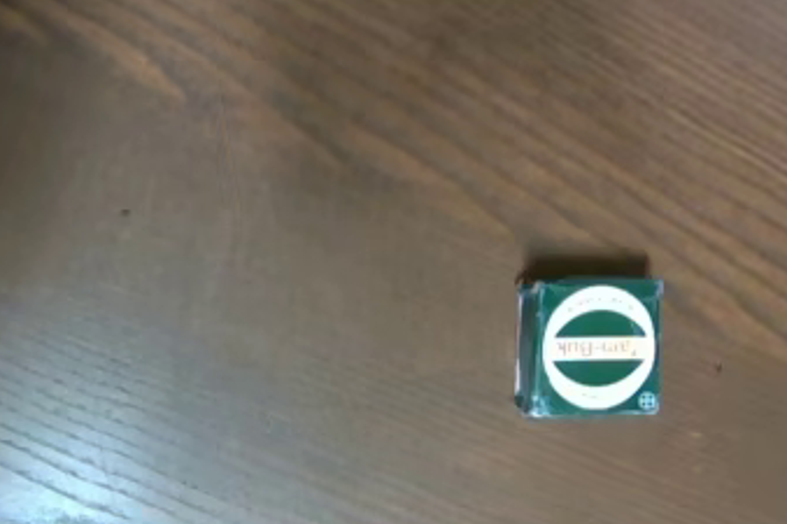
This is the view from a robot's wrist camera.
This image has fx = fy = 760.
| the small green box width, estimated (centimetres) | 6.6 |
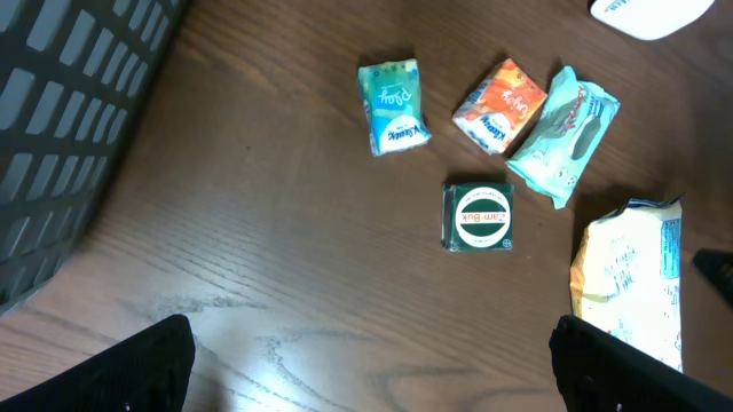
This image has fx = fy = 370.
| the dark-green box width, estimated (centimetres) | 6.6 |
